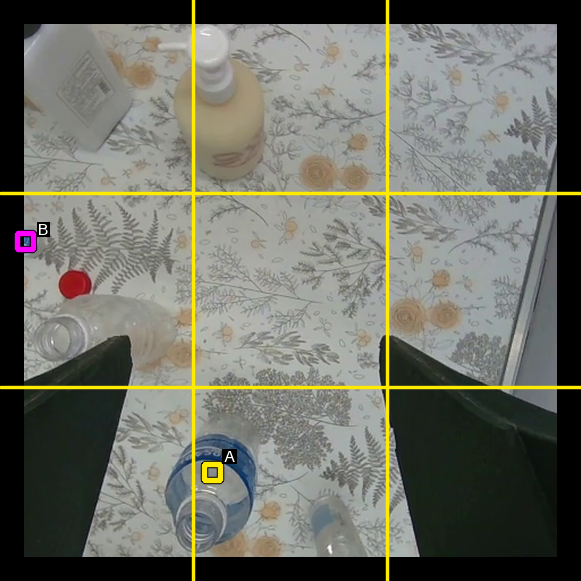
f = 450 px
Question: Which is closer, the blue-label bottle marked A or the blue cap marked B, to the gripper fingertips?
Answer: the blue-label bottle

